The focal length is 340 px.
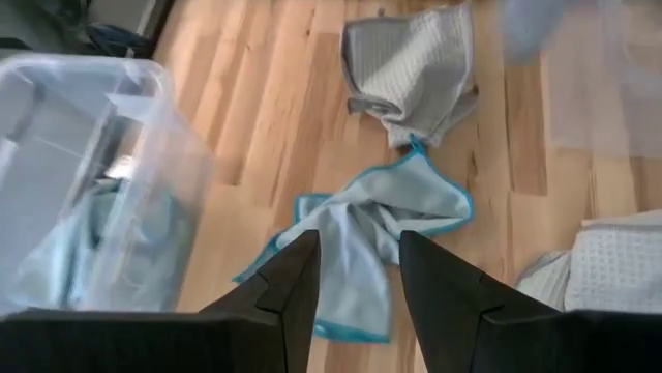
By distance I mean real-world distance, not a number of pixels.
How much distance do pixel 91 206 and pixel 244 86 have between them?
23.8 cm

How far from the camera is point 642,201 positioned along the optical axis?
0.357m

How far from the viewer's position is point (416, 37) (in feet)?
1.294

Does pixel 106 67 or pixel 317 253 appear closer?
pixel 317 253

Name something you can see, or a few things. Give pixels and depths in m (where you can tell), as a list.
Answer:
- crumpled light blue towel (361,224): 0.344 m
- blue cloth (93,238)

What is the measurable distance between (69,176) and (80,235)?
0.104 meters

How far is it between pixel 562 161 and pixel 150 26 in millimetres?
596

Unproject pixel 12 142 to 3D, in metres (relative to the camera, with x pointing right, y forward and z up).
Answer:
(-0.317, 0.328, 0.047)

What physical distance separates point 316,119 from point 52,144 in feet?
0.977

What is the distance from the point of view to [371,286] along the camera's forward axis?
34.2 centimetres

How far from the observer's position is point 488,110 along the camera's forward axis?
0.413 meters

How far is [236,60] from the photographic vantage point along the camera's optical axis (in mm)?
481

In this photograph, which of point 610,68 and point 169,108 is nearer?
point 169,108

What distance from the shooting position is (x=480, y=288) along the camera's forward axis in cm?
6.7

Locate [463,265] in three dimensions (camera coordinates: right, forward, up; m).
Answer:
(0.031, 0.078, -0.018)

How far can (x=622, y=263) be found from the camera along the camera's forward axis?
29.5cm

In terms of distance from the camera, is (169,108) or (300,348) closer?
(300,348)

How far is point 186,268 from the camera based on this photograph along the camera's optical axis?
384 millimetres
